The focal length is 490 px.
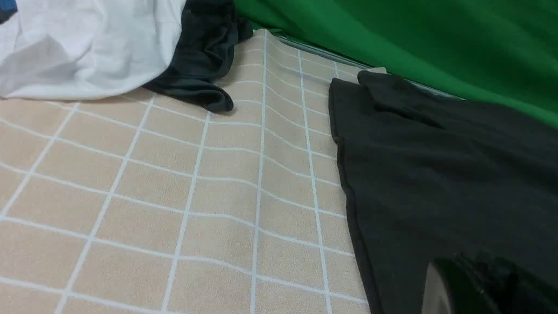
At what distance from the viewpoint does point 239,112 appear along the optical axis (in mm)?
441

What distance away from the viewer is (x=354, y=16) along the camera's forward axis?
0.632 meters

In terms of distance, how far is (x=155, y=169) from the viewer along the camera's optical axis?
33.8 centimetres

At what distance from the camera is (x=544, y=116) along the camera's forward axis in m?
0.704

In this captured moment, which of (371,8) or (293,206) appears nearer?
(293,206)

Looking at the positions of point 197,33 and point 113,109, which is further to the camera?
point 197,33

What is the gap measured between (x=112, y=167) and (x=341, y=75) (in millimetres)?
350

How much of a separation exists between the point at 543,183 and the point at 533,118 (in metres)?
0.174

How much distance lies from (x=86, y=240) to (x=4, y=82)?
0.155 meters

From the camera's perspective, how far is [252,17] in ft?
2.057

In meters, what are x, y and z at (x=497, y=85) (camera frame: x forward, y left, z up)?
(0.683, -0.303, 0.099)

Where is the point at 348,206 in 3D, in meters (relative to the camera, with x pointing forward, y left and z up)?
(0.378, -0.054, -0.039)

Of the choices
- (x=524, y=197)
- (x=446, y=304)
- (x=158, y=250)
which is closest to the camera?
(x=446, y=304)

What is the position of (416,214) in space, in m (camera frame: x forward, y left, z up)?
(0.388, -0.110, -0.046)

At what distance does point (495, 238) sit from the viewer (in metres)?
0.415

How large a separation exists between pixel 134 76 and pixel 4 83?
9.2cm

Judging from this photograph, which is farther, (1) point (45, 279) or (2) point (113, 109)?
(2) point (113, 109)

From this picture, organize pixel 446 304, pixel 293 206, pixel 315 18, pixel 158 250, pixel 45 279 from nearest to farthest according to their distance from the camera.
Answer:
pixel 446 304 < pixel 45 279 < pixel 158 250 < pixel 293 206 < pixel 315 18

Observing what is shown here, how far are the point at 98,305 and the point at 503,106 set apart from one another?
0.617 metres

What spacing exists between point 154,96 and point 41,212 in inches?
6.48

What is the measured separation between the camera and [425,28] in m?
0.641

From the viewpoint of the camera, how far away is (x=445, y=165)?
47.5 cm

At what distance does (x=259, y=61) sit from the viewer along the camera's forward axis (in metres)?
0.542
